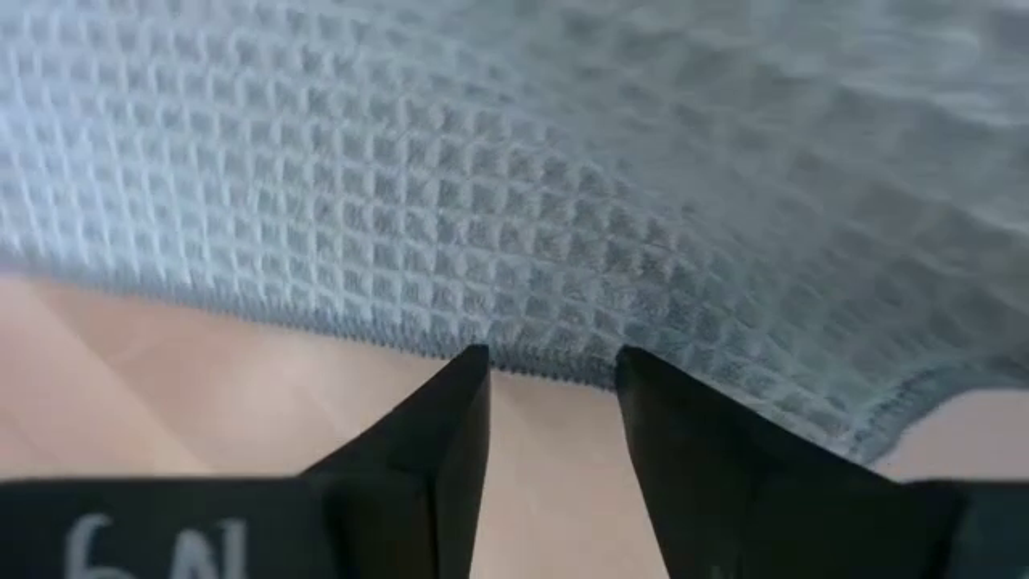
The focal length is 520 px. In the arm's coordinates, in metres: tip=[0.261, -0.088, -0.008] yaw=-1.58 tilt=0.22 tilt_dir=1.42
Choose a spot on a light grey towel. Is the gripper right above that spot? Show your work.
Light grey towel: pixel (705, 179)
Spot straight below the gripper: (565, 374)
Error right in the image ≈ 0.024 m
Error up in the image ≈ 0.041 m
Image right, in the arm's axes = (cos(yaw), sin(yaw)) = (cos(-1.58), sin(-1.58)) = (-0.009, -1.000)
Image up, in the arm's axes = (-sin(yaw), cos(yaw)) = (1.000, -0.009)
Move = error right × image right + error up × image up = 0.024 × (-0.009, -1.000) + 0.041 × (1.000, -0.009) = (0.041, -0.024) m
New position = tip + move = (0.261, -0.088) + (0.041, -0.024) = (0.302, -0.112) m
Length of the move = √(0.041² + (-0.024)²) = 0.048 m
Lined up (within 0.02 m)? 0.048 ≥ 0.02, so no
